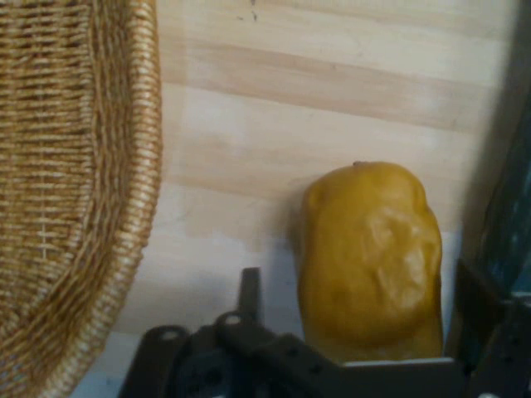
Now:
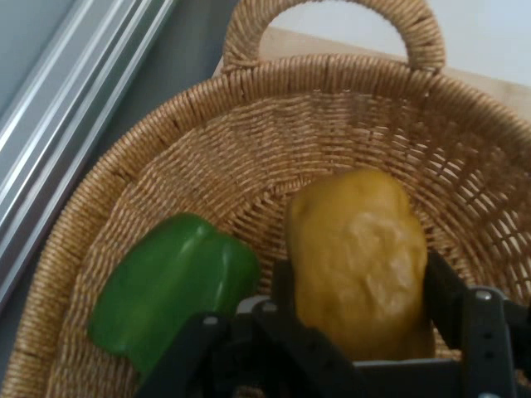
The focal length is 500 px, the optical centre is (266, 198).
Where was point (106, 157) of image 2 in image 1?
out of view
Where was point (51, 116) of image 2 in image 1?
out of view
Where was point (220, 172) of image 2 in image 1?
out of view
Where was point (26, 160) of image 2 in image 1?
out of view
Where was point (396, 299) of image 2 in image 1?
moved
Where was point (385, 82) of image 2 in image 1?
out of view
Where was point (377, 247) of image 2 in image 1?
moved
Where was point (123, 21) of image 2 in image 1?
out of view
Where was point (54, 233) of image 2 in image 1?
out of view
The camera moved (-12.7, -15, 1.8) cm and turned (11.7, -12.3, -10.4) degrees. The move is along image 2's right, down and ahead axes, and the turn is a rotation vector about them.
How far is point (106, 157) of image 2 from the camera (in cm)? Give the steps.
In image 1: out of view, so can't triangulate
Depth by eye ≈ 25.4 cm
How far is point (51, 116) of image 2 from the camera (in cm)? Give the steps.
In image 1: out of view, so can't triangulate
Depth by eye ≈ 43.8 cm
